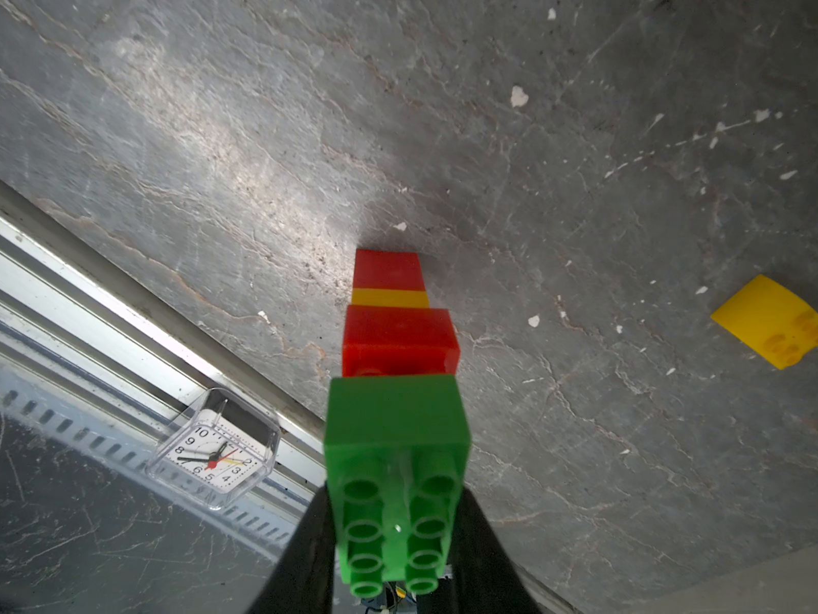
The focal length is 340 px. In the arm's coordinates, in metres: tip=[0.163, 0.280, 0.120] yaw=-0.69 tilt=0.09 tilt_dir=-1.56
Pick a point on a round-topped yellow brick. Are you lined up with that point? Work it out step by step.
Round-topped yellow brick: at (773, 321)
Going straight down, the gripper lands at: (389, 297)
Gap right in the picture ≈ 0.215 m
Gap up in the picture ≈ -0.011 m
Picture right, in the arm's axes = (cos(yaw), sin(yaw)) = (cos(-0.69), sin(-0.69)) = (0.771, -0.637)
Picture up, in the arm's axes = (-sin(yaw), cos(yaw)) = (0.637, 0.771)
Move = gap right × picture right + gap up × picture up = 0.215 × (0.771, -0.637) + (-0.011) × (0.637, 0.771) = (0.159, -0.145) m
Target = tip + move = (0.163, 0.280) + (0.159, -0.145) = (0.322, 0.135) m
Distance to move = √(0.159² + (-0.145)²) = 0.215 m
Lined up (within 0.02 m)? 0.215 ≥ 0.02, so no
